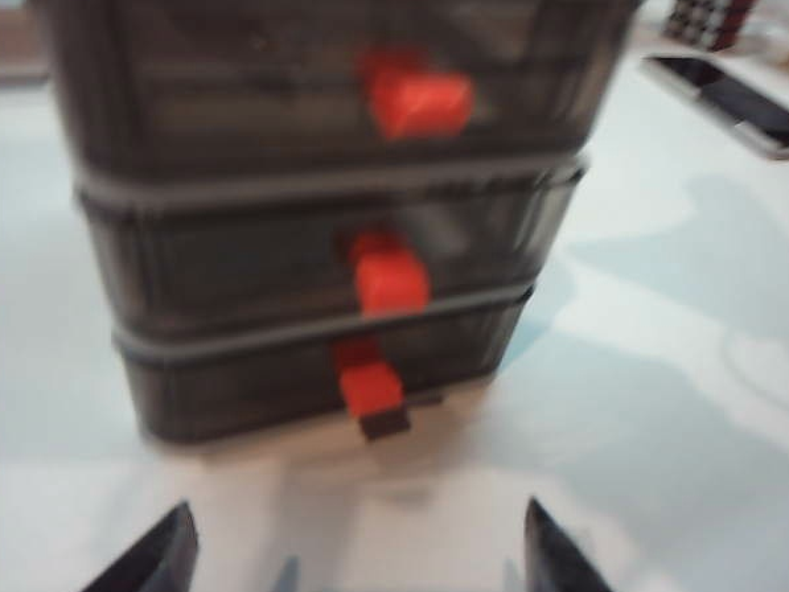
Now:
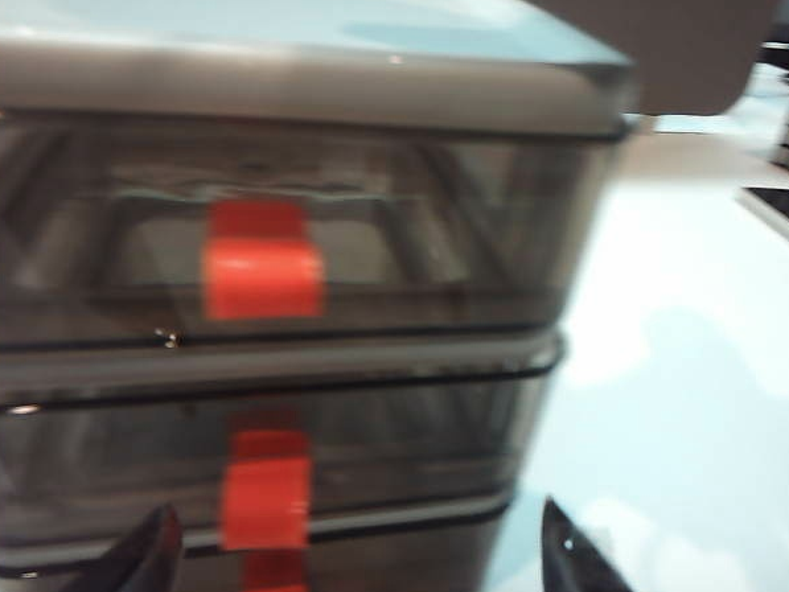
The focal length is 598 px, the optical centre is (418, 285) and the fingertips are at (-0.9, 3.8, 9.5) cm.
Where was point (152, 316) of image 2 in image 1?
[314, 142]
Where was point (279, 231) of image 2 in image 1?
[418, 69]
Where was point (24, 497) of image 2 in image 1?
[171, 304]
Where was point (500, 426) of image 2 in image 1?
[524, 231]
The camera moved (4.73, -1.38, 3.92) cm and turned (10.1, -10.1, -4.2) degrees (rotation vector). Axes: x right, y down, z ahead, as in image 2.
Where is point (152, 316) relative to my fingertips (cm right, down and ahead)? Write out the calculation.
Same point in image 1: (314, 142)
Lens distortion: small
Without the rotation = (314, 142) rotated by (-10.1, 10.1, 4.2) degrees = (428, 248)
Parallax in x = 428 − 152 = 276 px
Pixels from centre = 428 − 418 = 10 px
Depth = (focal length × move right − pixels from centre × move ahead) ÷ parallax = (598 × 4.73 − 10 × 3.92) ÷ 276 = (2828.54 − 39.2) ÷ 276 = 2789.34 ÷ 276 = 10.1 cm
Right of the camera = (x − centre x) × depth ÷ focal length = (152 − 418) × 10.1 ÷ 598 = -4.5 cm
Down from the camera = (y − centre y) × depth ÷ focal length = (316 − 285) × 10.1 ÷ 598 = 0.5 cm
From the fingertips = (right, down, depth) − fingertips = (-4.5, 0.5, 10.1) − (-0.9, 3.8, 9.5) = (-3.6, -3.3, 0.6) cm
Between the fingers? no
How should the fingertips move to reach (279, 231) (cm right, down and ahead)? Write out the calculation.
Same point in image 1: (418, 69)
Lens distortion: small
Without the rotation = (418, 69) rotated by (-10.1, 10.1, 4.2) degrees = (534, 184)
Parallax in x = 534 − 279 = 255 px
Pixels from centre = 534 − 418 = 116 px
Depth = (focal length × move right − pixels from centre × move ahead) ÷ parallax = (598 × 4.73 − 116 × 3.92) ÷ 255 = (2828.54 − 454.72) ÷ 255 = 2373.82 ÷ 255 = 9.3 cm
Right of the camera = (x − centre x) × depth ÷ focal length = (279 − 418) × 9.3 ÷ 598 = -2.2 cm
Down from the camera = (y − centre y) × depth ÷ focal length = (231 − 285) × 9.3 ÷ 598 = -0.8 cm
From the fingertips = (right, down, depth) − fingertips = (-2.2, -0.8, 9.3) − (-0.9, 3.8, 9.5) = (-1.3, -4.6, -0.2) cm
Between the fingers? no
